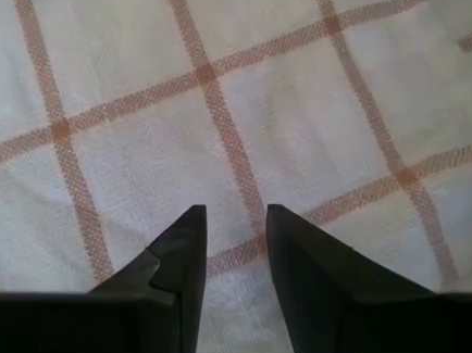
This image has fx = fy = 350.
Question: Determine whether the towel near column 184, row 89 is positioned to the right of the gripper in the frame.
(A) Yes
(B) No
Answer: (B)

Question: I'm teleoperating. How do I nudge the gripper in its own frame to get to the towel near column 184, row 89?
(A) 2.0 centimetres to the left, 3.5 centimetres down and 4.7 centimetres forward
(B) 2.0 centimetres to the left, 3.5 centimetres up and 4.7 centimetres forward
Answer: (B)

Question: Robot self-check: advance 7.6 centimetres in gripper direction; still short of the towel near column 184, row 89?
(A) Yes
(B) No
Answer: (B)

